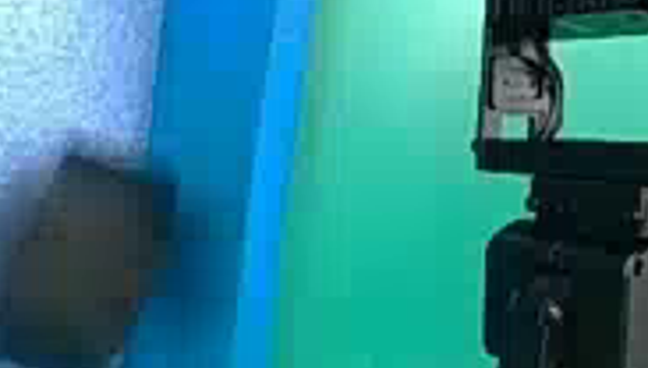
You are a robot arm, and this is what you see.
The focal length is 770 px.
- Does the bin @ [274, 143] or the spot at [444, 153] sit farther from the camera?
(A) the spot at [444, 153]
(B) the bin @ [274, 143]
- (A)
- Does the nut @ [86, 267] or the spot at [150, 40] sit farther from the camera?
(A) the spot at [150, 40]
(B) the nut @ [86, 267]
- (A)
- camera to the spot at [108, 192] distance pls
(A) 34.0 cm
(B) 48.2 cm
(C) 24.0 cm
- (A)
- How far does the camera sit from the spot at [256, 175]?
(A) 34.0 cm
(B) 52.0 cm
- (A)
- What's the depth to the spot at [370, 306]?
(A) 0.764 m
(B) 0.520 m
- (B)
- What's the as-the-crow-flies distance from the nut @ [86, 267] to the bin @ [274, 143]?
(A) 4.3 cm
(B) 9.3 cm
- (B)
